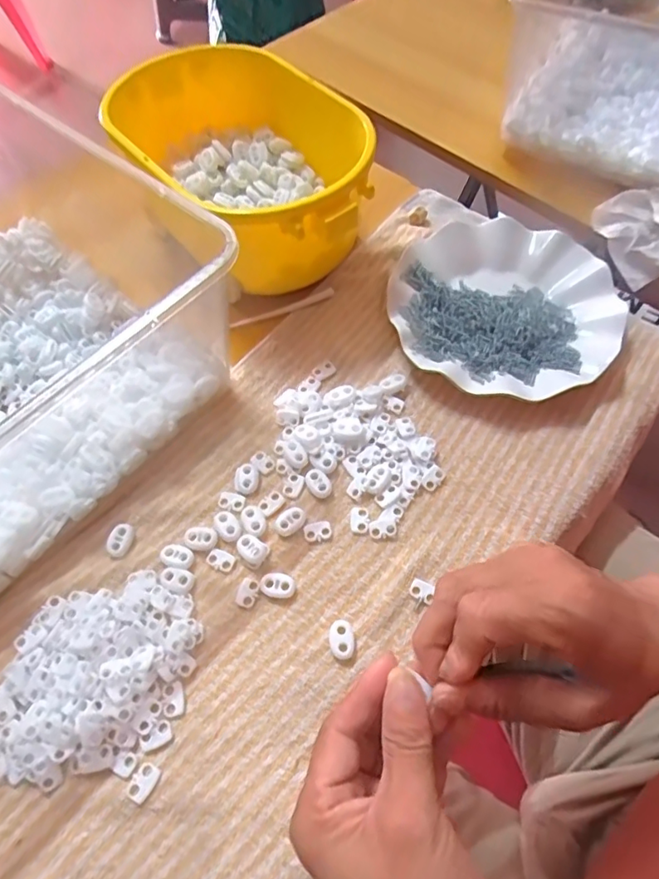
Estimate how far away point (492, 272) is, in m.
0.435
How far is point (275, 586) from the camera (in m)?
0.343
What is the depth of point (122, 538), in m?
0.359
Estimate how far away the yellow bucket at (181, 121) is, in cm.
46.5
